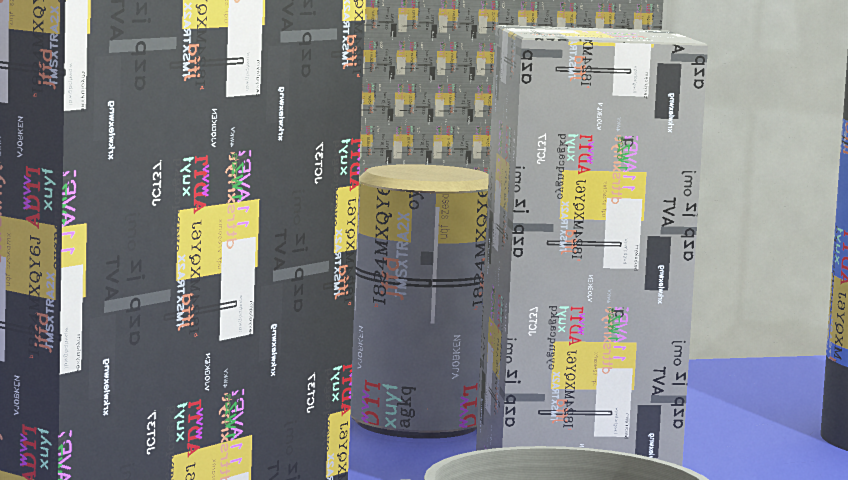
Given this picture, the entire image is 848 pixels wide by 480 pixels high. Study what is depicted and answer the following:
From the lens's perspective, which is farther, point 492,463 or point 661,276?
point 661,276

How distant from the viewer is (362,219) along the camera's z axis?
1.087 meters

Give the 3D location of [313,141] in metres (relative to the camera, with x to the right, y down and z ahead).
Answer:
(-0.045, -0.040, 0.945)

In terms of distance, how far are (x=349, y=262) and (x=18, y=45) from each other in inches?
7.69

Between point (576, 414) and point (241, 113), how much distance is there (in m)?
0.190

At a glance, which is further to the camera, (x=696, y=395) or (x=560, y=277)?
(x=696, y=395)

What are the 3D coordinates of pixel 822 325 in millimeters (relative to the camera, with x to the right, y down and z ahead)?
(720, 154, 4189)

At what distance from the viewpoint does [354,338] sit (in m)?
1.101

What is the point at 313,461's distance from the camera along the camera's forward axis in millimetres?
972

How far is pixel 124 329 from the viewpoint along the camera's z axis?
0.869 m

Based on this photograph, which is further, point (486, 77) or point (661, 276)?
point (486, 77)

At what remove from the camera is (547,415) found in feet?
3.156

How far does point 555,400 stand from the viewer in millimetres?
961

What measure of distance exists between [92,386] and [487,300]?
0.705 ft

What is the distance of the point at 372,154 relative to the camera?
4.072 metres

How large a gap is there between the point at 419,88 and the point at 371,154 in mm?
144

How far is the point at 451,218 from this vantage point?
1.070 m
